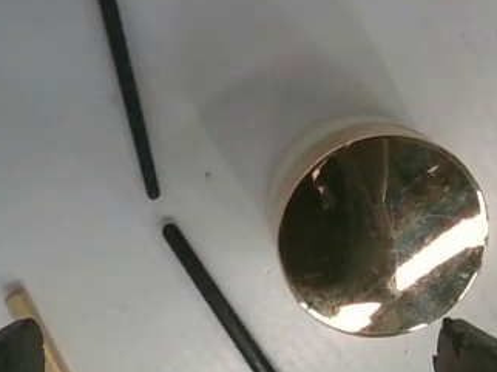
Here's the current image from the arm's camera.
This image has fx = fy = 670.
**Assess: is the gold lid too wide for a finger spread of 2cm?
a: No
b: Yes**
b: Yes

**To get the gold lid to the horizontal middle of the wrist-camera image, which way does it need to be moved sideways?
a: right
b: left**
b: left

